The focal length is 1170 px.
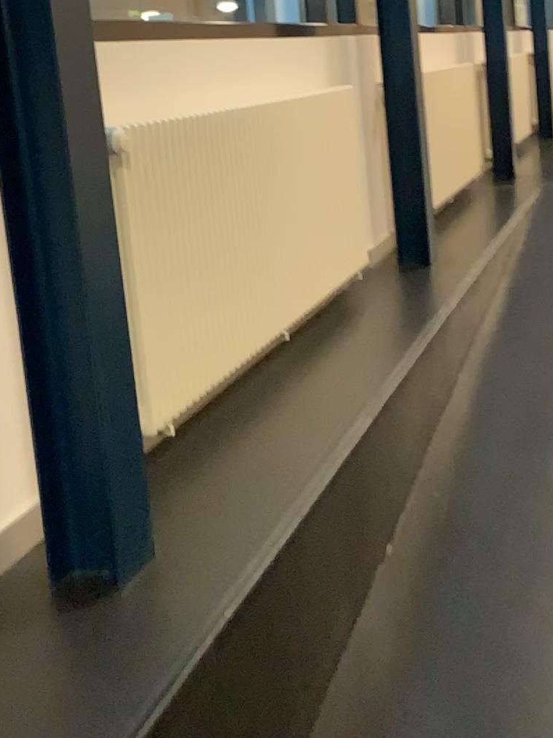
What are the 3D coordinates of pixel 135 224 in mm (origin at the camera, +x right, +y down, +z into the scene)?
(-336, -343, 2755)

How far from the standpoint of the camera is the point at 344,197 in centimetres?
444

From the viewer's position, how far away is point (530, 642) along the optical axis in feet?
9.12

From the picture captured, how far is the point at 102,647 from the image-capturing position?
2.06 meters

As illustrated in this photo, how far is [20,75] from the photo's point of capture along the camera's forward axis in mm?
2110

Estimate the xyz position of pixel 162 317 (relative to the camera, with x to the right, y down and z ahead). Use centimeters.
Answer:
(-28, -13, 289)

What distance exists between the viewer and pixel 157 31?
313cm

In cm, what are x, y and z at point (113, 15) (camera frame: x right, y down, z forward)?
(-42, -91, 294)

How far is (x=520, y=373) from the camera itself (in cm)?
436

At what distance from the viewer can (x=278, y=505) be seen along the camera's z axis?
8.41 feet

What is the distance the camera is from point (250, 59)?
12.8ft

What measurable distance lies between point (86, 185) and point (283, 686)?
1.06 m

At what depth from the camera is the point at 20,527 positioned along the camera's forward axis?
8.12ft

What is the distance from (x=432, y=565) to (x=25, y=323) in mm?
1433

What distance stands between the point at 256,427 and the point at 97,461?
96 cm
